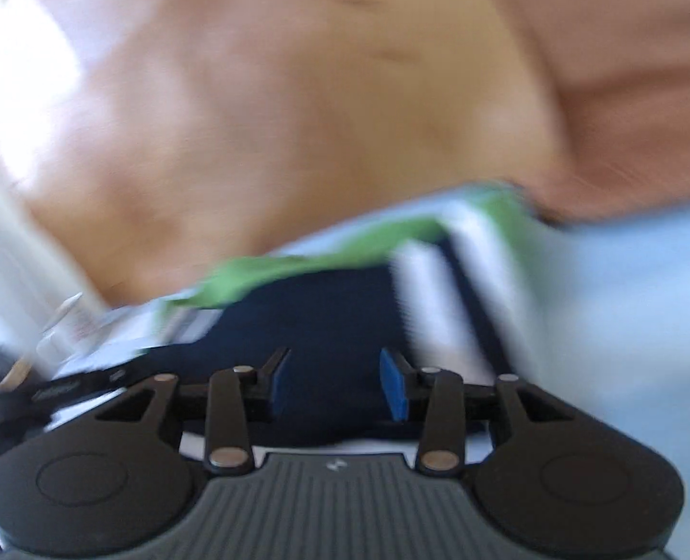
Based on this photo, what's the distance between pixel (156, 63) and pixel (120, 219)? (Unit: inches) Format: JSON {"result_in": 8.0}
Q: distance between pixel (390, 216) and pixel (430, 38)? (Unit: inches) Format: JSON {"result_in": 5.8}
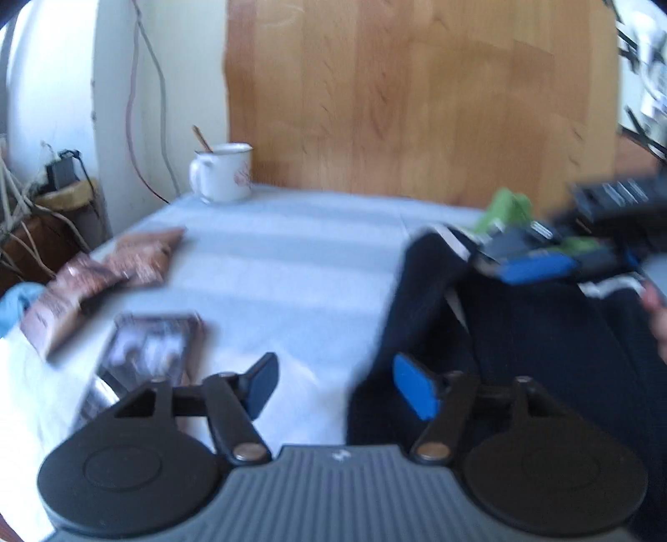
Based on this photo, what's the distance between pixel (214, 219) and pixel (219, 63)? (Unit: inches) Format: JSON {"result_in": 12.4}
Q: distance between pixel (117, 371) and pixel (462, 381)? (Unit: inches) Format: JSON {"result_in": 7.9}
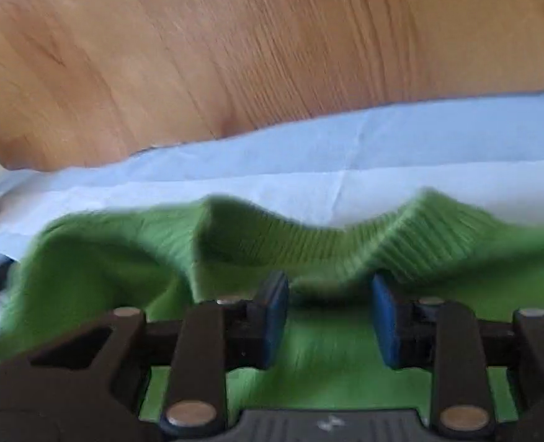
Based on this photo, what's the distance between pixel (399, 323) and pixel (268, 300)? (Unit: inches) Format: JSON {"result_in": 1.2}
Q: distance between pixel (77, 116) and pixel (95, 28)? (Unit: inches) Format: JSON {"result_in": 4.4}
